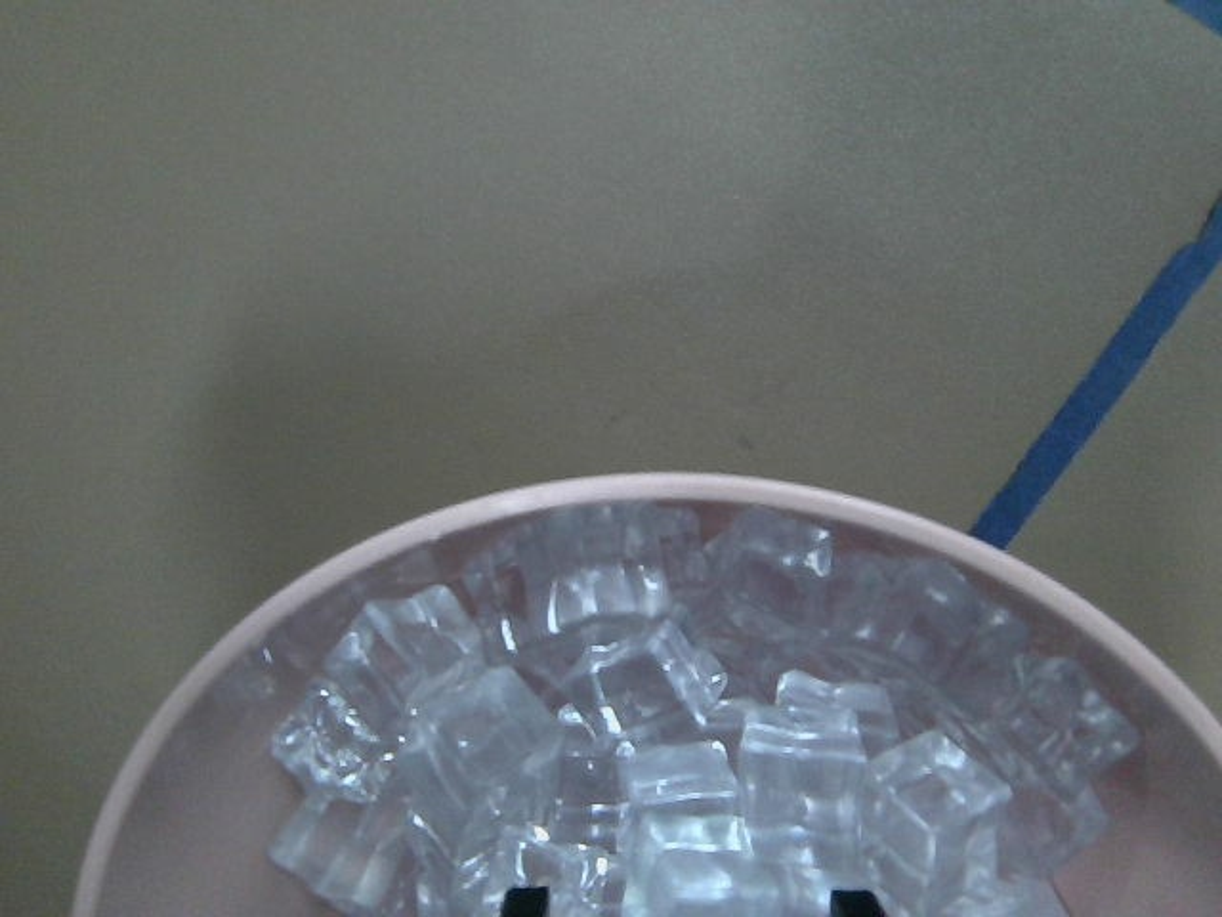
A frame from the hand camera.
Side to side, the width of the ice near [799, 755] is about 22 mm.
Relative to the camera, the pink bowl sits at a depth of 162 mm.
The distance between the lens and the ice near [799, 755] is 165 mm.
